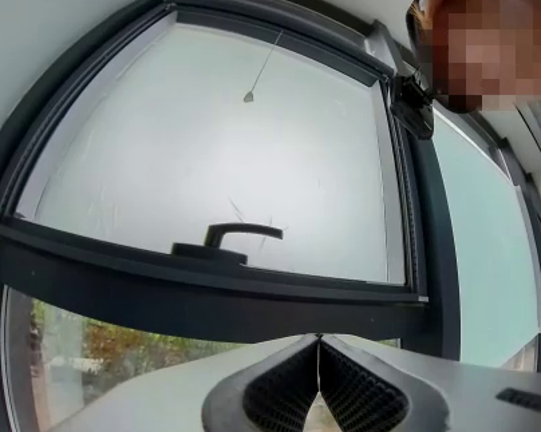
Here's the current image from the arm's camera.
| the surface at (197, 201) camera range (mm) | 372 |
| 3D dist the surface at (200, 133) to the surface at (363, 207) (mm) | 409 |
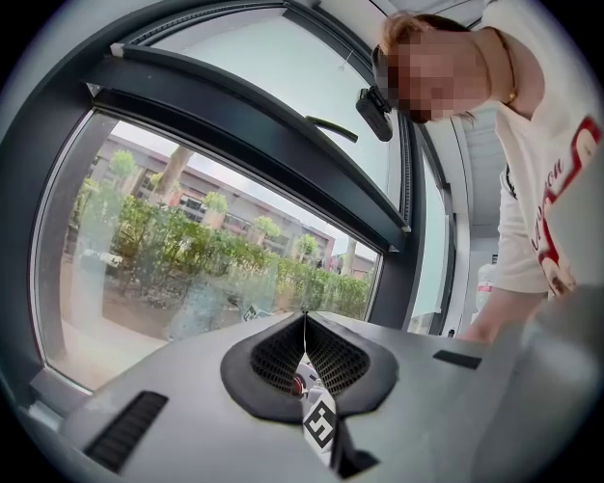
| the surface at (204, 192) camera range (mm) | 229 |
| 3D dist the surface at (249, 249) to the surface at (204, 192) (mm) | 137 |
